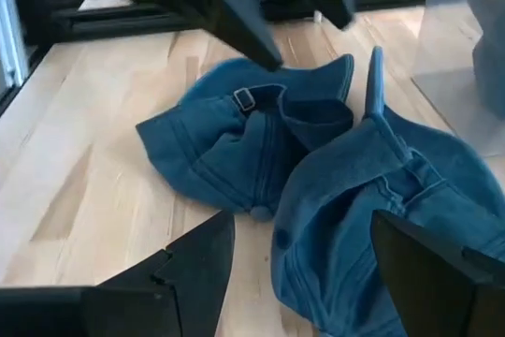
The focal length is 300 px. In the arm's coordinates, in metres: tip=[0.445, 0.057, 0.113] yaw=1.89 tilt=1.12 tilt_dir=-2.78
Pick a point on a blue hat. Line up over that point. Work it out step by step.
Blue hat: at (397, 168)
Where the gripper would land: (312, 304)
Error right in the picture ≈ 0.041 m
Error up in the picture ≈ 0.032 m
Picture right, in the arm's axes = (cos(yaw), sin(yaw)) = (cos(1.89), sin(1.89)) = (-0.314, 0.949)
Picture up, in the arm's axes = (-sin(yaw), cos(yaw)) = (-0.949, -0.314)
Move = error right * picture right + error up * picture up = 0.041 * (-0.314, 0.949) + 0.032 * (-0.949, -0.314) = (-0.043, 0.029) m
Target = tip + move = (0.445, 0.057) + (-0.043, 0.029) = (0.402, 0.086) m
Distance to move = sqrt((-0.043)^2 + 0.029^2) = 0.052 m
Lined up before moving (within 0.02 m)? 0.052 >= 0.02, so no
